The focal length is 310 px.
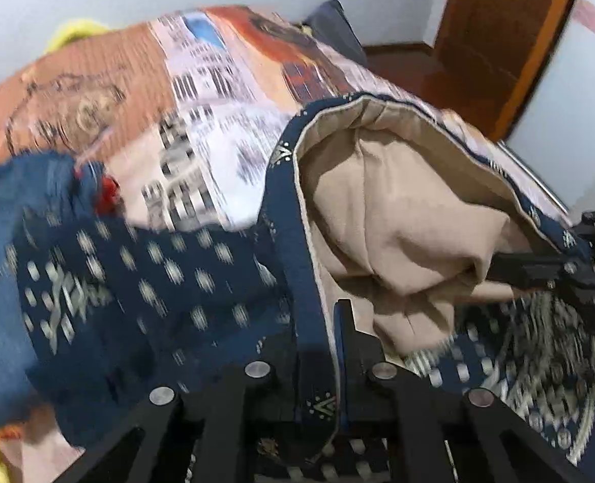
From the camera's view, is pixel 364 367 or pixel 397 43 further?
pixel 397 43

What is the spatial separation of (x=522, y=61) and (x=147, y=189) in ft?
6.25

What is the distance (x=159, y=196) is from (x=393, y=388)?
28.0cm

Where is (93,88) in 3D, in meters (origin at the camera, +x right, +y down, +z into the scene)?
(-0.346, -0.247, 0.392)

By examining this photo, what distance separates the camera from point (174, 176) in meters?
0.29

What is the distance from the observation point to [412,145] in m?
0.13

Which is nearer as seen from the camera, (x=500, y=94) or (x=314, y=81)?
(x=314, y=81)

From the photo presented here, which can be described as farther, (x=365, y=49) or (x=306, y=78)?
(x=365, y=49)

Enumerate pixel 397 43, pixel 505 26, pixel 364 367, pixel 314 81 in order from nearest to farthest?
pixel 364 367 < pixel 314 81 < pixel 505 26 < pixel 397 43

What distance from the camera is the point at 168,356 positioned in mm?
176

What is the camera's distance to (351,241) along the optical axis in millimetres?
143

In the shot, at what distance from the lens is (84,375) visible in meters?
0.15

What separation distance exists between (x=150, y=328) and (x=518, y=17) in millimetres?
2006

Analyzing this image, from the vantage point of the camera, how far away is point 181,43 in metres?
0.43

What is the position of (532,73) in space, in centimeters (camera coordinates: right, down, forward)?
(83.9, -61.0, 76.8)

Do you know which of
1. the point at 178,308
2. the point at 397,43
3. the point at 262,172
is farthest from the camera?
the point at 397,43

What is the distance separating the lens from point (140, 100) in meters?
0.38

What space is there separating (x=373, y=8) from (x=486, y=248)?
183.6cm

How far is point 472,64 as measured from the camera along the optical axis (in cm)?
149.7

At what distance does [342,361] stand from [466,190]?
0.10m

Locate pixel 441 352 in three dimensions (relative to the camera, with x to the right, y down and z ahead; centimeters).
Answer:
(8.6, 6.8, 16.7)

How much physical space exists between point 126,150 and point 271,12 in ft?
1.77

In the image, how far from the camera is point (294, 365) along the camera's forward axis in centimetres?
8.2
